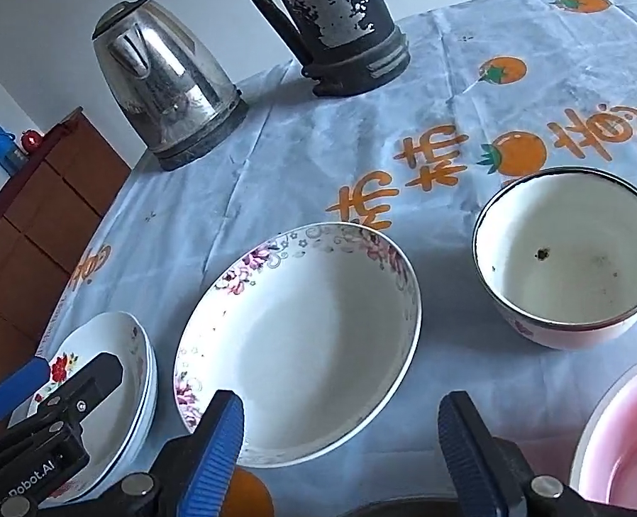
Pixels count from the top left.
Operator: closer to camera: the spot at pixel [49, 447] or the spot at pixel [116, 146]?
Robot: spot at pixel [49, 447]
Operator: closer to camera: the spot at pixel [467, 457] or the spot at pixel [4, 441]?
Robot: spot at pixel [467, 457]
Operator: closer to camera: the spot at pixel [3, 308] or the spot at pixel [354, 218]?
Robot: spot at pixel [354, 218]
Operator: Estimate how far from the lens the spot at pixel [400, 409] is. Answer in centimetres. Round it.
Robot: 23
Operator: How far off is the spot at pixel [354, 218] from the spot at pixel [49, 447]? Answer in centimetres. Round it.
Robot: 27
Operator: Report the point-to-point distance between the spot at pixel [400, 409] and the spot at pixel [4, 441]. Answer in centimetres. Round it.
Robot: 20
